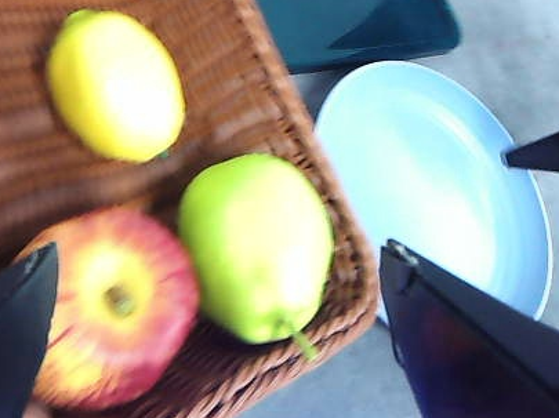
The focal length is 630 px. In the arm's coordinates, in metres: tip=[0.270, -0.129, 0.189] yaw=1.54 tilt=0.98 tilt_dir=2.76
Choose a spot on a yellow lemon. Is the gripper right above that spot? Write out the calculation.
Yellow lemon: pixel (113, 84)
Spot straight below the gripper: (33, 389)
Offset right in the image ≈ 0.003 m
Offset up in the image ≈ 0.119 m
Image right, in the arm's axes = (cos(yaw), sin(yaw)) = (cos(1.54), sin(1.54)) = (0.031, 1.000)
Image up, in the arm's axes = (-sin(yaw), cos(yaw)) = (-1.000, 0.031)
Move = offset right × image right + offset up × image up = 0.003 × (0.031, 1.000) + 0.119 × (-1.000, 0.031) = (-0.119, 0.007) m
Goal = tip + move = (0.270, -0.129) + (-0.119, 0.007) = (0.151, -0.122) m
Distance to move = √((-0.119)² + 0.007²) = 0.119 m
Lined up (within 0.02 m)? 0.119 ≥ 0.02, so no
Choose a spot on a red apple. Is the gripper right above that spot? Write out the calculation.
Red apple: pixel (113, 302)
Spot straight below the gripper: (33, 389)
Offset right in the image ≈ 0.010 m
Offset up in the image ≈ 0.020 m
Image right, in the arm's axes = (cos(yaw), sin(yaw)) = (cos(1.54), sin(1.54)) = (0.031, 1.000)
Image up, in the arm's axes = (-sin(yaw), cos(yaw)) = (-1.000, 0.031)
Move = offset right × image right + offset up × image up = 0.010 × (0.031, 1.000) + 0.020 × (-1.000, 0.031) = (-0.020, 0.011) m
Goal = tip + move = (0.270, -0.129) + (-0.020, 0.011) = (0.250, -0.118) m
Distance to move = √((-0.020)² + 0.011²) = 0.023 m
Lined up (within 0.02 m)? 0.023 ≥ 0.02, so no
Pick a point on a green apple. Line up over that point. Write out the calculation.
Green apple: pixel (257, 244)
Spot straight below the gripper: (33, 389)
Offset right in the image ≈ 0.068 m
Offset up in the image ≈ 0.050 m
Image right, in the arm's axes = (cos(yaw), sin(yaw)) = (cos(1.54), sin(1.54)) = (0.031, 1.000)
Image up, in the arm's axes = (-sin(yaw), cos(yaw)) = (-1.000, 0.031)
Move = offset right × image right + offset up × image up = 0.068 × (0.031, 1.000) + 0.050 × (-1.000, 0.031) = (-0.048, 0.070) m
Goal = tip + move = (0.270, -0.129) + (-0.048, 0.070) = (0.222, -0.059) m
Distance to move = √((-0.048)² + 0.070²) = 0.085 m
Lined up to begin with (within 0.02 m)? 0.085 ≥ 0.02, so no
